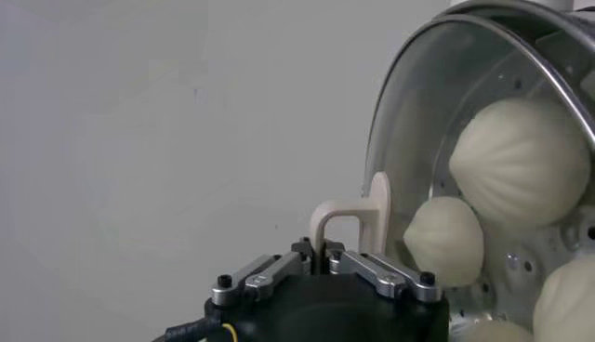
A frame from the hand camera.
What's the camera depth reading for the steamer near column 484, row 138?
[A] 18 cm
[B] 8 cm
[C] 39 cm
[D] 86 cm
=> [A] 18 cm
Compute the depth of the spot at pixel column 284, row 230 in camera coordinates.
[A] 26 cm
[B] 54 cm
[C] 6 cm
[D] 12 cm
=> [B] 54 cm
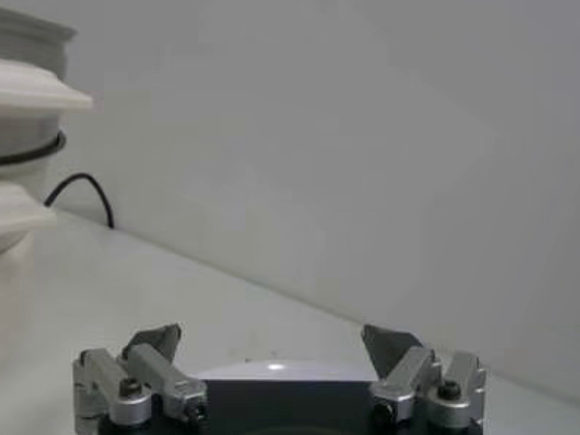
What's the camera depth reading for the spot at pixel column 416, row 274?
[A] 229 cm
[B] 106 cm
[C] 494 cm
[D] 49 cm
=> [D] 49 cm
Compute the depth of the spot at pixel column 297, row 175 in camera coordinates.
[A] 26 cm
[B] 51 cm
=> [B] 51 cm
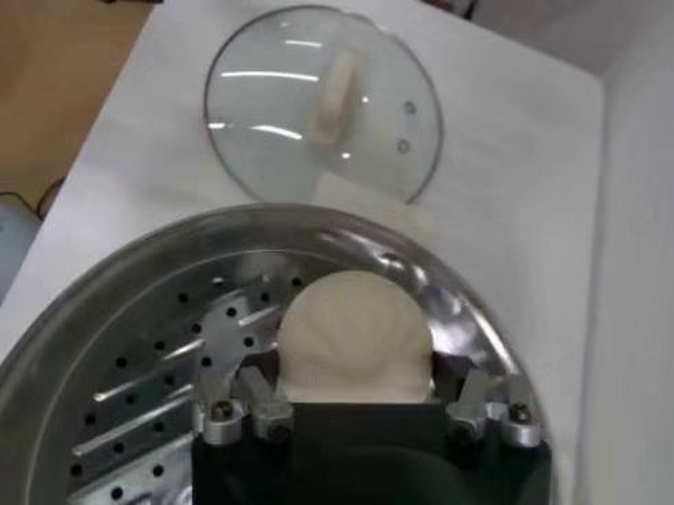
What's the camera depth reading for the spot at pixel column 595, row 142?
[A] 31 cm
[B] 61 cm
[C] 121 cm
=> [B] 61 cm
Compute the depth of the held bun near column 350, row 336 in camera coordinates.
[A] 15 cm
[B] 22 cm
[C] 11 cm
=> [B] 22 cm
